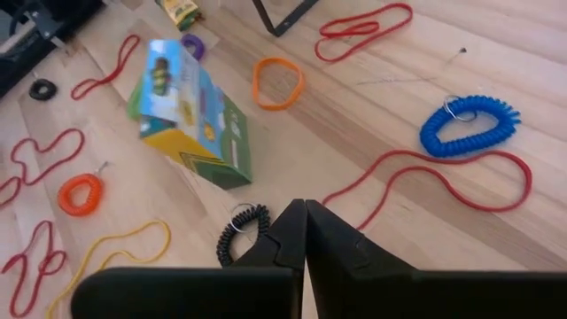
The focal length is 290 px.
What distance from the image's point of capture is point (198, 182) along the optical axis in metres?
0.26

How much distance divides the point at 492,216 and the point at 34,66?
2.163 ft

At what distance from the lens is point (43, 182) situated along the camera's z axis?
343 millimetres

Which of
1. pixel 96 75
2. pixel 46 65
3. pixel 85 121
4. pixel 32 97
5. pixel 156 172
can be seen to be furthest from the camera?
pixel 46 65

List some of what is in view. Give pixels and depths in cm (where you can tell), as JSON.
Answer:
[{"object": "black coil", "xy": [241, 232], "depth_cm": 22.4}, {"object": "blue coil", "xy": [468, 124], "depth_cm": 19.8}, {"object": "orange band", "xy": [276, 83]}, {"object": "red band", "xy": [430, 171]}]

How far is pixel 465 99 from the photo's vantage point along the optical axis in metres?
0.20

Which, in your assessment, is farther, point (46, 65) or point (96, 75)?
point (46, 65)

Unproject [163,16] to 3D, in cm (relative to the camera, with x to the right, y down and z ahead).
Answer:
(-16.8, -20.7, 40.6)

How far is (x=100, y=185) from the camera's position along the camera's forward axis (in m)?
0.30

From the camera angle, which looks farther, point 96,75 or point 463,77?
point 96,75

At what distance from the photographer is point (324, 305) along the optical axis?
0.249 feet

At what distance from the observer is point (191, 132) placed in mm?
174

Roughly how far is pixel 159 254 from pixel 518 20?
34.5 centimetres

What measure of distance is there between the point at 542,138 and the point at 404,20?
0.15 meters

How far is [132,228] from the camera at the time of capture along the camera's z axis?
0.876 ft

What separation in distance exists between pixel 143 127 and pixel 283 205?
0.11 meters

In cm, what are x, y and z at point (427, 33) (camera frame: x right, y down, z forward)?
(12.5, -11.0, 24.3)

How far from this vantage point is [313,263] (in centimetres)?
8.6
